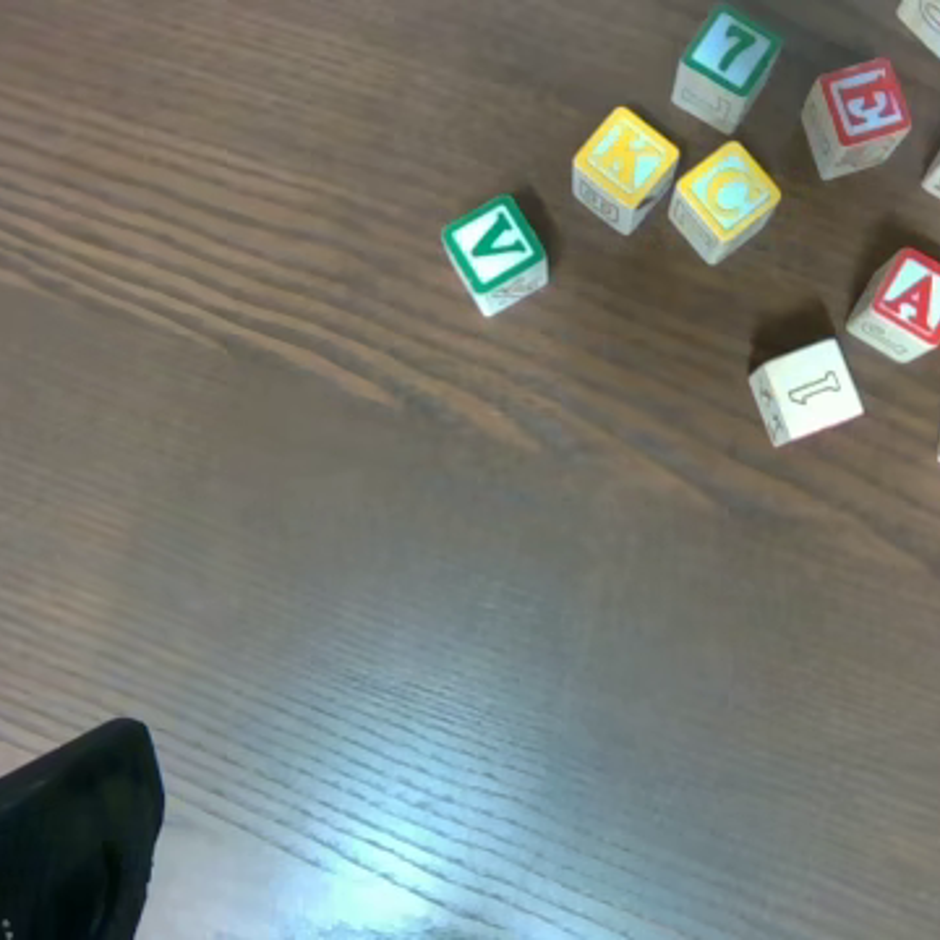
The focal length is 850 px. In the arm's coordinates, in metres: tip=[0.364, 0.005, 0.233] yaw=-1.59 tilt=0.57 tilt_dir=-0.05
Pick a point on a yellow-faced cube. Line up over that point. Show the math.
Yellow-faced cube: at (627, 157)
Going straight down, the gripper lands at: (551, 624)
Gap right in the picture ≈ 0.027 m
Gap up in the picture ≈ 0.176 m
Picture right, in the arm's axes = (cos(yaw), sin(yaw)) = (cos(-1.59), sin(-1.59)) = (-0.019, -1.000)
Picture up, in the arm's axes = (-sin(yaw), cos(yaw)) = (1.000, -0.019)
Move = gap right · picture right + gap up · picture up = 0.027 · (-0.019, -1.000) + 0.176 · (1.000, -0.019) = (0.175, -0.030) m
Target = tip + move = (0.364, 0.005) + (0.175, -0.030) = (0.539, -0.025) m
Length of the move = √(0.175² + (-0.030)²) = 0.178 m
Lined up before the move (within 0.02 m)? 0.178 ≥ 0.02, so no
